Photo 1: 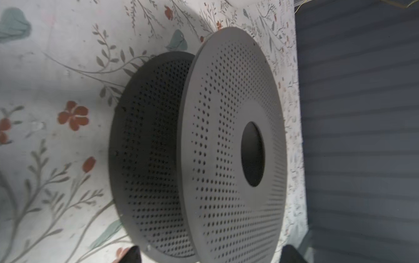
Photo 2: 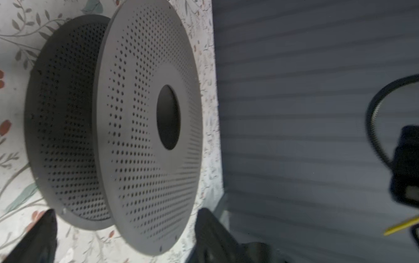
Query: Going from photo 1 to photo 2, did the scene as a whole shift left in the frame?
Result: Yes
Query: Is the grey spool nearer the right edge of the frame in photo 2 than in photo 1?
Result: No
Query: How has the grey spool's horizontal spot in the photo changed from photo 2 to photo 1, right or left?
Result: Right
